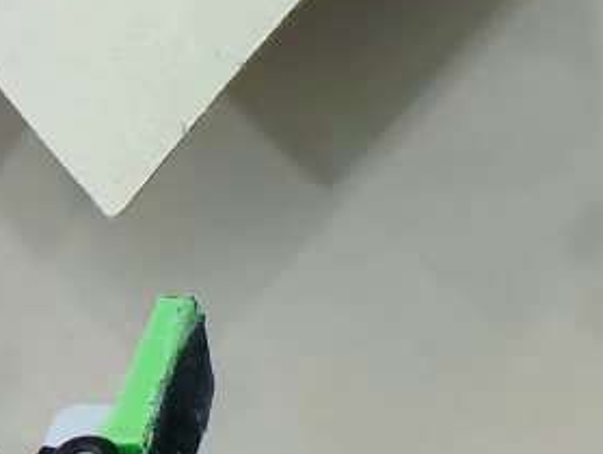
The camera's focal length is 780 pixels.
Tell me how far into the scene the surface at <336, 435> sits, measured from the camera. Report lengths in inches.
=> 12.2
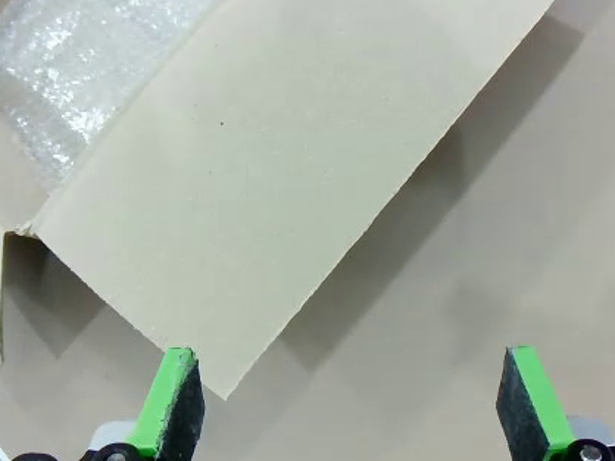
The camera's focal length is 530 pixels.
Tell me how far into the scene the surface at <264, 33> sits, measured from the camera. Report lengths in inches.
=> 9.1
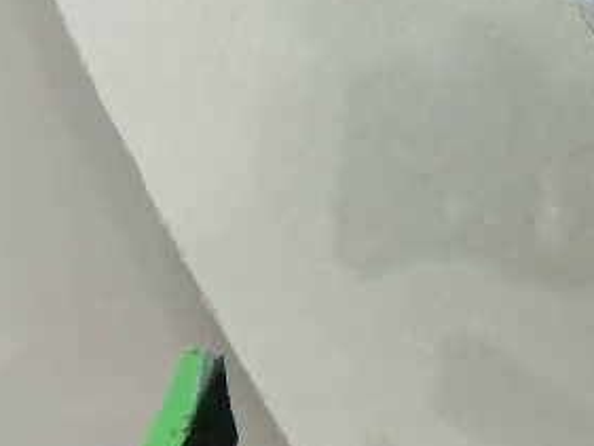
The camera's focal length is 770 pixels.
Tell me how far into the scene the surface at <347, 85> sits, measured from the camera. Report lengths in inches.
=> 6.8
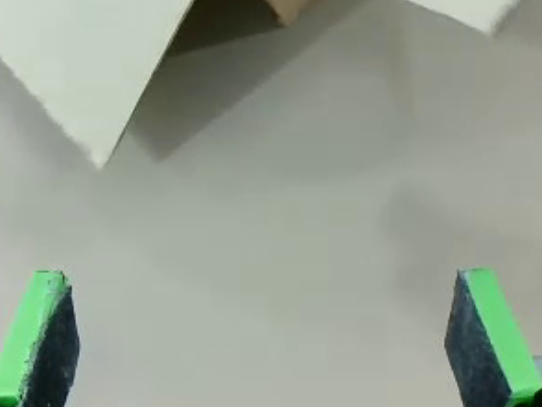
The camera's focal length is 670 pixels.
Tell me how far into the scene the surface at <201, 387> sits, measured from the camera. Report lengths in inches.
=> 12.0
